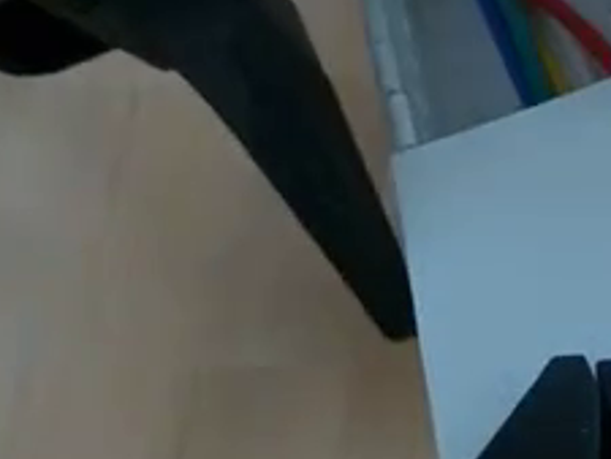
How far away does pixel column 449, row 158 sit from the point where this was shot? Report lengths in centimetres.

13.5 cm

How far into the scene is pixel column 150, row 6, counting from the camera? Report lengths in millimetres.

137 mm

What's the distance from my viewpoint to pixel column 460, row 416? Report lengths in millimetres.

110 mm

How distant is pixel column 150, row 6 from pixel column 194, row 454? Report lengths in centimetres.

9.0 cm

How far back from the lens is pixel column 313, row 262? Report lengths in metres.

0.194 m

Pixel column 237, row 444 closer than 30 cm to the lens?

yep

